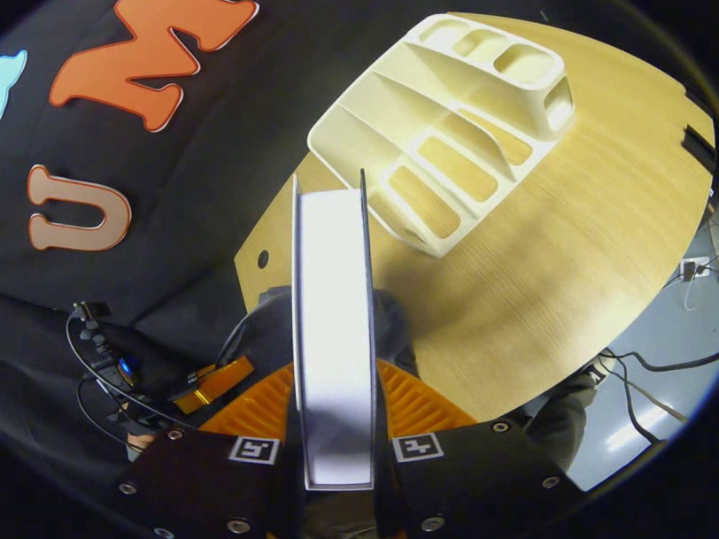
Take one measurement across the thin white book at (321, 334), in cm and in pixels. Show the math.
Actual size ≈ 3.1 cm
Edges: (293, 337), (375, 331)
Size in pixels = √((375 - 293)² + (337 - 331)²) = 82 px
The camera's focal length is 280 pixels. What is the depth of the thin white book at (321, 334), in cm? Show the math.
Depth = focal length × actual size / size in pixels = 280 × 3.1 / 82 = 10.6 cm
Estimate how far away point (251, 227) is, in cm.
85.0
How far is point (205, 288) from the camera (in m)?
0.86
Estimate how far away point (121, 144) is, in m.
0.43
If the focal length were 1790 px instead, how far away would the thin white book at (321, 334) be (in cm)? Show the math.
Depth = focal length × actual size / size in pixels = 1790 × 3.1 / 82 = 67.7 cm
